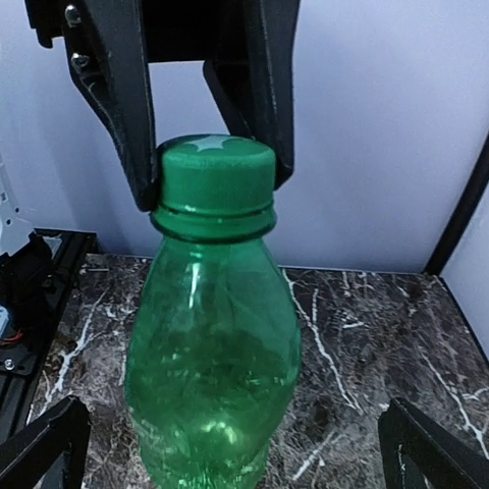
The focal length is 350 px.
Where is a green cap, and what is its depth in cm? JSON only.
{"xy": [218, 177], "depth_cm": 7.0}
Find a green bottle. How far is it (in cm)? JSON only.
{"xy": [214, 364], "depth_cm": 8.3}
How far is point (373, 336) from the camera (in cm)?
51.5
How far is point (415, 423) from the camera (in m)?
0.075
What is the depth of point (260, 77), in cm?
8.2
